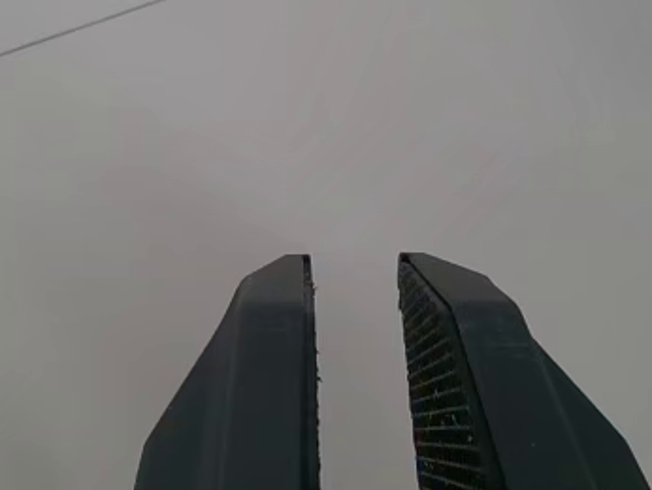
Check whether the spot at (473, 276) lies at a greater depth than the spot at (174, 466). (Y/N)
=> Y.
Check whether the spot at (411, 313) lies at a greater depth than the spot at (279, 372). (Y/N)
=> Y.
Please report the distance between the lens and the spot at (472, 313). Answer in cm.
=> 7.6 centimeters.
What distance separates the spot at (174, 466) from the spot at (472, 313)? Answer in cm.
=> 3.2 centimeters.
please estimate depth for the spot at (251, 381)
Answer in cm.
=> 6.8 centimeters.
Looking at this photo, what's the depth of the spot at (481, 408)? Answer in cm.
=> 6.6 centimeters.
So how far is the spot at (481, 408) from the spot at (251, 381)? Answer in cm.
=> 2.0 centimeters.
